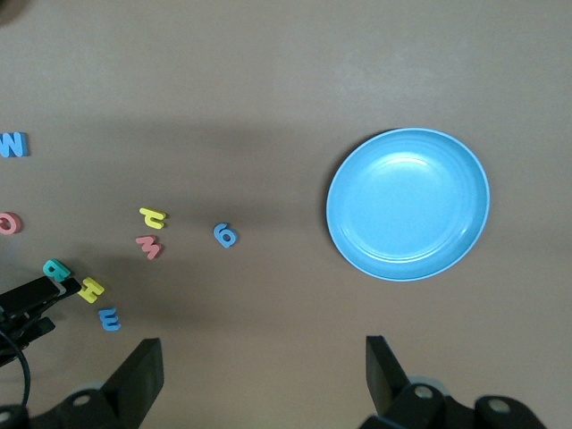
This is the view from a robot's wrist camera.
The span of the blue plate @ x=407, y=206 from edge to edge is 19.6 cm.
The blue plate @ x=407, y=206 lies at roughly 44.3 cm from the camera.
